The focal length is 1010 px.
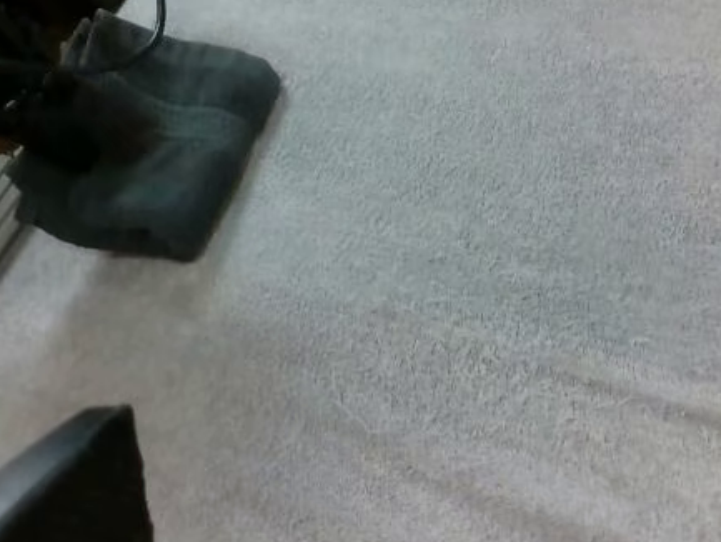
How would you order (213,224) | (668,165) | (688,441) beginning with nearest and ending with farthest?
(688,441)
(668,165)
(213,224)

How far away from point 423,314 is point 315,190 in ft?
0.435

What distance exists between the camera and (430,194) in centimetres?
58.7

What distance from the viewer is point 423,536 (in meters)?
0.478

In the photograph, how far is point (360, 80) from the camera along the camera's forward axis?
0.672m

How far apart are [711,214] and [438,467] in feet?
0.599

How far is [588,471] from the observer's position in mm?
454

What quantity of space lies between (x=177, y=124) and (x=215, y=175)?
5.1 cm

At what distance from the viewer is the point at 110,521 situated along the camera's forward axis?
0.324ft

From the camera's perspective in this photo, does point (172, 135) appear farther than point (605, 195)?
Yes

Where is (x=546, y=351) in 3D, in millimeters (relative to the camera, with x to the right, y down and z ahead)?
(92, 40, 496)

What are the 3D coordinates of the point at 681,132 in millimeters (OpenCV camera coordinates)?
(169, -73, 524)

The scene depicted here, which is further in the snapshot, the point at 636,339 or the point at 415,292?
the point at 415,292

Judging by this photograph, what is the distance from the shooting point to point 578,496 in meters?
0.450

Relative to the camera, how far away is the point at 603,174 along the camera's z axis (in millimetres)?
535

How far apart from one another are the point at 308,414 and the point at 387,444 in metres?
0.054

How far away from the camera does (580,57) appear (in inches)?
23.11

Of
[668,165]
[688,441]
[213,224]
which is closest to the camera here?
[688,441]

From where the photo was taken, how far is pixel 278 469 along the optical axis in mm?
538

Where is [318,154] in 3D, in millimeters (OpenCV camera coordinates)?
(-27, -75, 653)

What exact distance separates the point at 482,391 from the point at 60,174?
329mm

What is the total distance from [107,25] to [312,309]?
0.875 ft

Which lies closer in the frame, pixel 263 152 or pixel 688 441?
pixel 688 441
